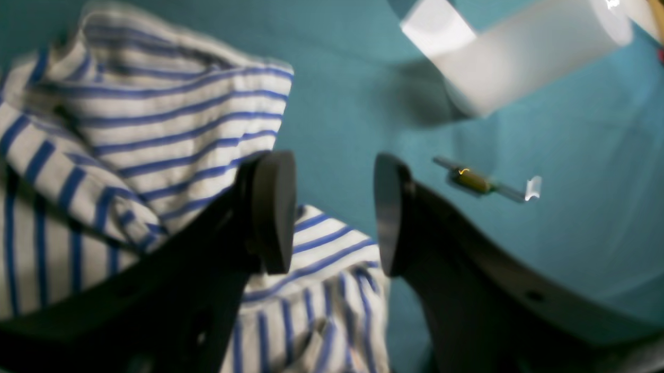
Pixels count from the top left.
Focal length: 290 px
[INFO] point (x=194, y=113) z-depth: 8.1 inches
[INFO] depth of point (x=213, y=143): 8.1 inches
[INFO] measured depth of point (x=280, y=356): 8.2 inches
[INFO] farthest of point (x=207, y=142) and point (x=475, y=156): Point (x=475, y=156)
